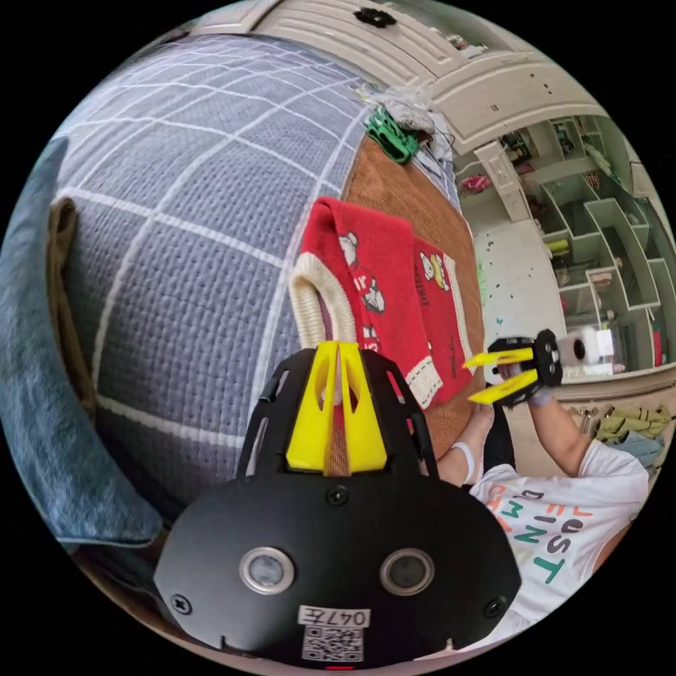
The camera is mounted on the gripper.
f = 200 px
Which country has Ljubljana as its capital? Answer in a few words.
Slovenia
does the camera sit more than 60 centimeters from the cream collar located at (313, 296)
No.
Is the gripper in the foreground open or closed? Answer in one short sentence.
The gripper in the foreground is closed or very nearly closed.
Work out which of point (504, 233) and point (239, 195) is closer to the camera.
point (239, 195)
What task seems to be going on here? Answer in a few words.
Folding clothes on a bed
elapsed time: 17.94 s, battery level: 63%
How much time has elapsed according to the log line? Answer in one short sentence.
The elapsed time is 17.94 s.
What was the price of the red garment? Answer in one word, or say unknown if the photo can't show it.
Unknown
